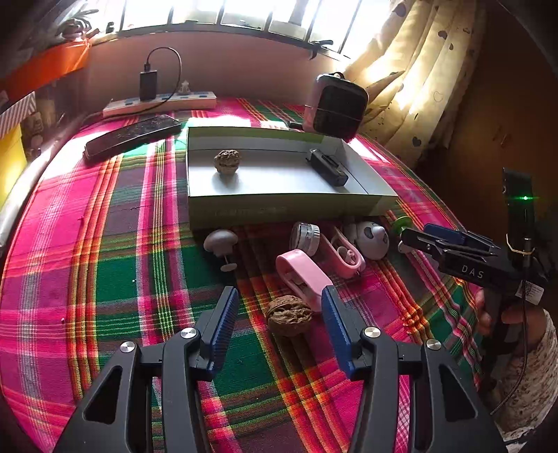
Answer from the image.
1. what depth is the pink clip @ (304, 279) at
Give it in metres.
0.141 m
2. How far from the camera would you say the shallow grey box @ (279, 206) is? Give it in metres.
0.182 m
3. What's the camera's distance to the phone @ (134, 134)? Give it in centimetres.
23.9 cm
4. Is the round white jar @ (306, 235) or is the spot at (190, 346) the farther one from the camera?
The round white jar @ (306, 235)
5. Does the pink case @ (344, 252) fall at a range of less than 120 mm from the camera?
No
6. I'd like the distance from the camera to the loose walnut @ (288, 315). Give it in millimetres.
122 mm
